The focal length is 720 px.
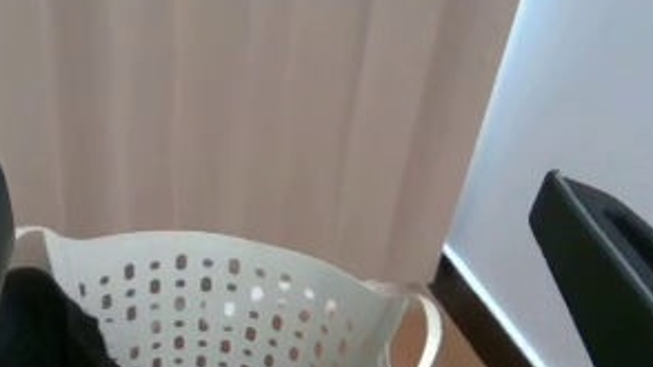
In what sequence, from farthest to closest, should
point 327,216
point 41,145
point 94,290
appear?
1. point 327,216
2. point 41,145
3. point 94,290

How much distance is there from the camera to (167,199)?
110.8 centimetres

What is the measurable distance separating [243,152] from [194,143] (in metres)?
0.082

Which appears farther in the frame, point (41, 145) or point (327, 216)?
point (327, 216)

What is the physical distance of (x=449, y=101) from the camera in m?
1.190

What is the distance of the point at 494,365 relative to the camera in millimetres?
1249

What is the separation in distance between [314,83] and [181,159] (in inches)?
8.98

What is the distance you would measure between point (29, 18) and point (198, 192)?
368mm

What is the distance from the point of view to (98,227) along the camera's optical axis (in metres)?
1.079

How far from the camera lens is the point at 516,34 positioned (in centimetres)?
115.9

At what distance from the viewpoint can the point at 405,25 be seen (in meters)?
1.100

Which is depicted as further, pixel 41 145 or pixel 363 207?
pixel 363 207

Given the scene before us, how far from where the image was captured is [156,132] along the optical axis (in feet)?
3.389

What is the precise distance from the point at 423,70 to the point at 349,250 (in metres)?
0.348

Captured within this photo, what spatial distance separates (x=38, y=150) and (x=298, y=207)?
0.436 m

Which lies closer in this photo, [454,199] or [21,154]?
[21,154]

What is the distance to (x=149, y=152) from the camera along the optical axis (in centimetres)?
104.5

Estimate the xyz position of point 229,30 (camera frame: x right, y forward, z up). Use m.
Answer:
(-0.134, 0.999, 0.209)

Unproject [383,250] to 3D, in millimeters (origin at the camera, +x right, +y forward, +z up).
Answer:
(100, 1340, -122)

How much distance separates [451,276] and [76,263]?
0.744 meters

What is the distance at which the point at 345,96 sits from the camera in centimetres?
112.9

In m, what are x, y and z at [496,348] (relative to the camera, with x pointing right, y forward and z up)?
(0.281, 1.248, -0.277)

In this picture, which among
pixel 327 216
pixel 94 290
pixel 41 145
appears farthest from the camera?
pixel 327 216
